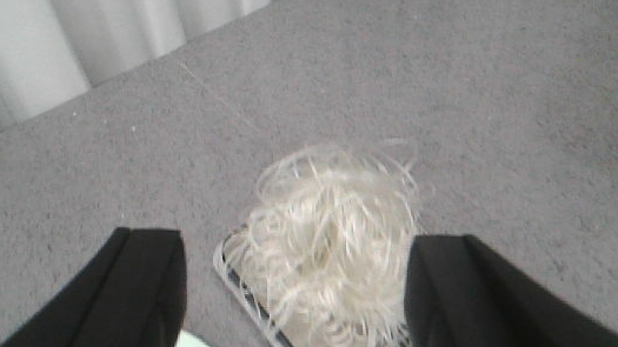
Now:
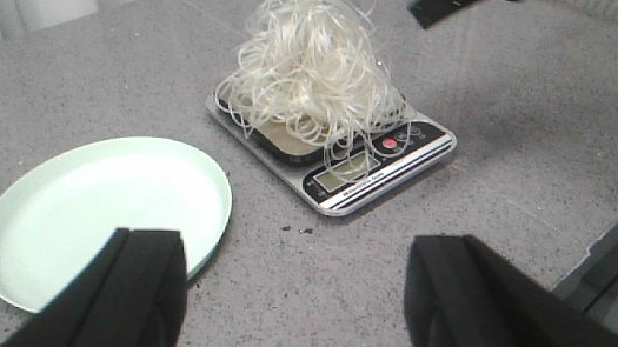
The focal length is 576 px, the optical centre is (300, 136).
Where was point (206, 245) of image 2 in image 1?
out of view
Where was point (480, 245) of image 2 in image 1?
on the gripper
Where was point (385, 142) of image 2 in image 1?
hidden
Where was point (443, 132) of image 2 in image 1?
hidden
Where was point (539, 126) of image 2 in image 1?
out of view
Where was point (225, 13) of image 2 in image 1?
[233, 90]
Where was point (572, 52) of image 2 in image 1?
out of view
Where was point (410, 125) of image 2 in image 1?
hidden
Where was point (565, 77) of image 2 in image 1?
out of view
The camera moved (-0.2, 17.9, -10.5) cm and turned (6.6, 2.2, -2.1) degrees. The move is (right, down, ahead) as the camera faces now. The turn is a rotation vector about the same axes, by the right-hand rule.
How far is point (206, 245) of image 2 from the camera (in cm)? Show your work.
Match in image 1: out of view, so can't triangulate
Depth by eye ≈ 41.2 cm
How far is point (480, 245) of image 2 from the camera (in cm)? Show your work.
Match in image 1: it moves with the camera, so can't triangulate
Depth by eye ≈ 10.4 cm
